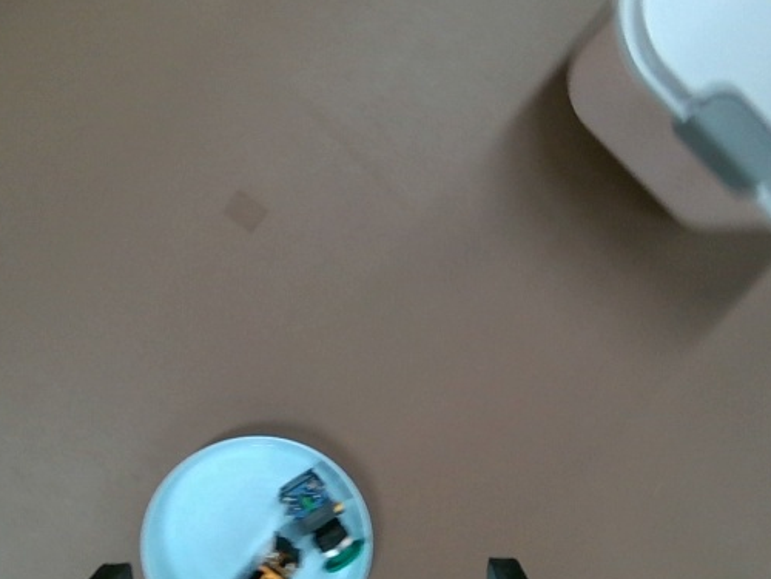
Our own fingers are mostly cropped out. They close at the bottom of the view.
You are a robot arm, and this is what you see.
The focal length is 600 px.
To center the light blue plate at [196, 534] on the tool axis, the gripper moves 12.0 cm to the left and 12.4 cm down.
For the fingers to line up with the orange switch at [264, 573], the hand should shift 6.0 cm to the left.
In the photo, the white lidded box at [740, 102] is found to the right of the gripper.
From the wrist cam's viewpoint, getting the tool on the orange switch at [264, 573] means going down.
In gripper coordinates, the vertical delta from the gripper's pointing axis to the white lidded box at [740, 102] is 18.8 cm up.
